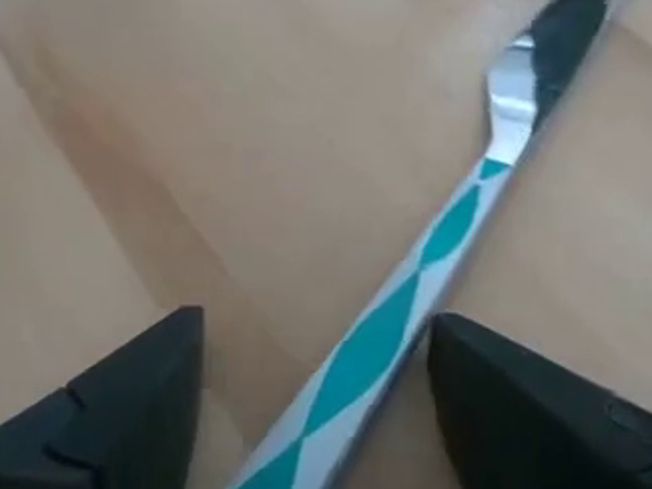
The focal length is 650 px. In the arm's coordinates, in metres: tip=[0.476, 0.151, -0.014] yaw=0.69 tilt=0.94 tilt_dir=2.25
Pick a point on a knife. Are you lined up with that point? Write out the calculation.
Knife: pixel (438, 261)
Going straight down, the gripper lands at: (332, 334)
Gap right in the image ≈ 0.019 m
Gap up in the image ≈ 0.012 m
Image right, in the arm's axes = (cos(yaw), sin(yaw)) = (cos(0.69), sin(0.69)) = (0.771, 0.637)
Image up, in the arm's axes = (-sin(yaw), cos(yaw)) = (-0.637, 0.771)
Move = gap right × image right + gap up × image up = 0.019 × (0.771, 0.637) + 0.012 × (-0.637, 0.771) = (0.007, 0.021) m
New position = tip + move = (0.476, 0.151) + (0.007, 0.021) = (0.483, 0.172) m
Length of the move = √(0.007² + 0.021²) = 0.022 m
Lined up (within 0.02 m)? 0.022 ≥ 0.02, so no
